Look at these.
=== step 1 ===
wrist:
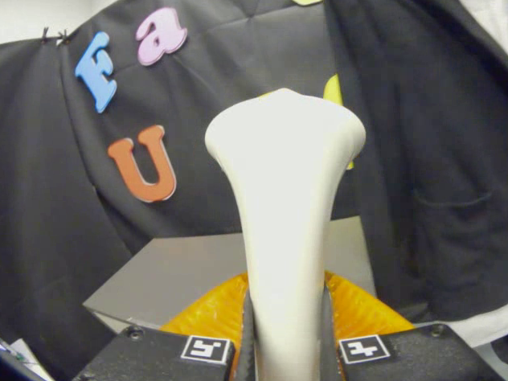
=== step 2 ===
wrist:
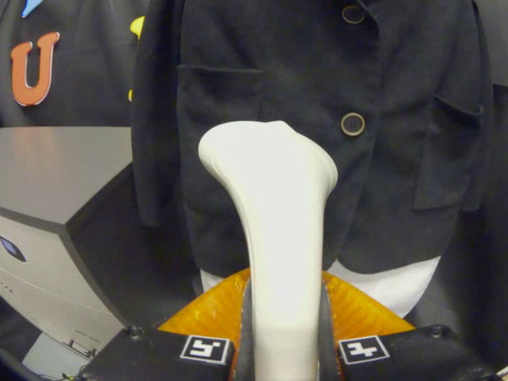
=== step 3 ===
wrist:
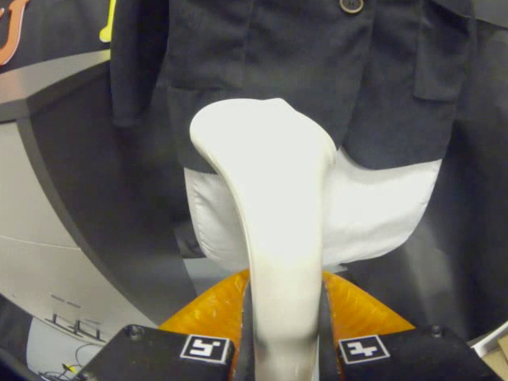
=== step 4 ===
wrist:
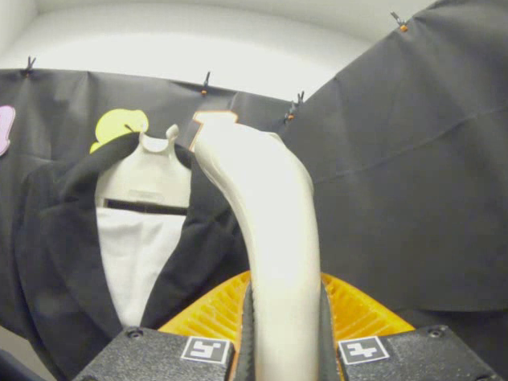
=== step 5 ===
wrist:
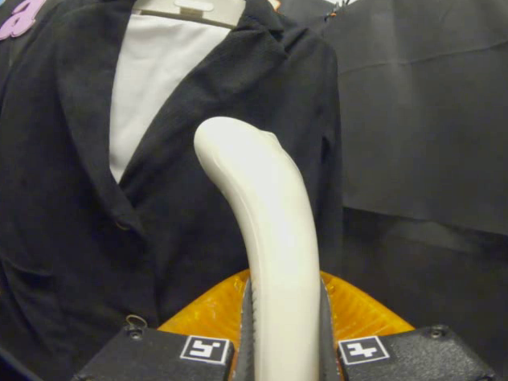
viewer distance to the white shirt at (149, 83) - 20.1cm
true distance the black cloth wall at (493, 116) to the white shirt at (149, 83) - 46.0cm
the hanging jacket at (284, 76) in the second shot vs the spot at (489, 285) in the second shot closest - the hanging jacket at (284, 76) in the second shot
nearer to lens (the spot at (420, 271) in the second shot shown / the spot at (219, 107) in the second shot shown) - the spot at (219, 107) in the second shot shown
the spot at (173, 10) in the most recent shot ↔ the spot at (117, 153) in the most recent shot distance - 18.3cm
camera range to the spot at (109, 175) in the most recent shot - 18.4cm
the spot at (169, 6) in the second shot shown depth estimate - 19.0cm
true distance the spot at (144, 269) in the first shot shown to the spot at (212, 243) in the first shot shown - 17.0cm
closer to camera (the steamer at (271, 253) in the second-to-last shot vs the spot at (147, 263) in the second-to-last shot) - the steamer at (271, 253) in the second-to-last shot
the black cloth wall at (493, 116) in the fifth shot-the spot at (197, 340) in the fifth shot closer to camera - the spot at (197, 340) in the fifth shot
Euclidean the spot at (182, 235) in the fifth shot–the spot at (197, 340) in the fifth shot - 14.1cm
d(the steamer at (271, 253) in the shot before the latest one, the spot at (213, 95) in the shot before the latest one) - 93.6cm
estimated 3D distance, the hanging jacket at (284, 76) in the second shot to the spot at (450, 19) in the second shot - 21.9cm
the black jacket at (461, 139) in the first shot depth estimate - 20.3cm
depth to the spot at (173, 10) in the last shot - 20.1cm
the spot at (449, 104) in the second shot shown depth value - 18.8cm
